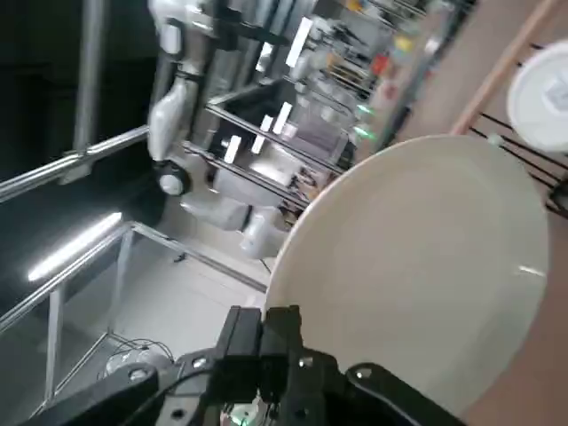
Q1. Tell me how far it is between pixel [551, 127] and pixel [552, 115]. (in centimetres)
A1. 1

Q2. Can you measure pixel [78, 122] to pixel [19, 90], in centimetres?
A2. 216

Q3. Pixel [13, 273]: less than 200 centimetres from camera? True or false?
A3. false

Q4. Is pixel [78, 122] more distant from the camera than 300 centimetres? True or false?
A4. false

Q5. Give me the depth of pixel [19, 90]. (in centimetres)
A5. 280

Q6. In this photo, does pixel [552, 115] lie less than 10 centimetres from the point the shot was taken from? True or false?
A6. false

